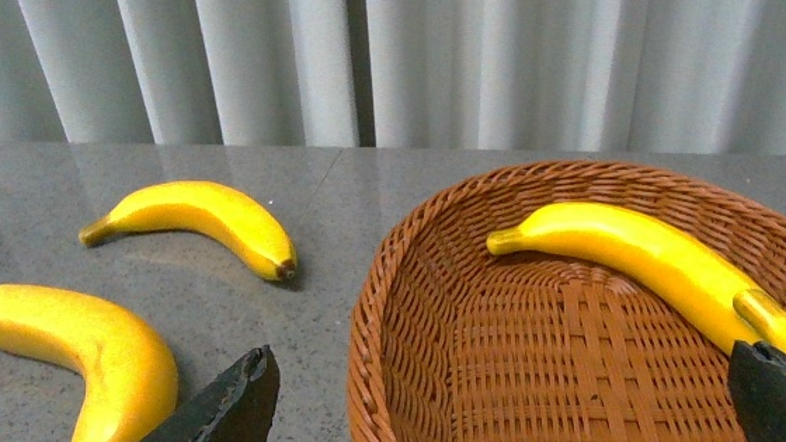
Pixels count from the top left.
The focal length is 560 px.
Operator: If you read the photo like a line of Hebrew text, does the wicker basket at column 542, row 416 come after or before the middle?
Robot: Before
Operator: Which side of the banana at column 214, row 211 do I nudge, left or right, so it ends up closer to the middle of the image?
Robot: Left
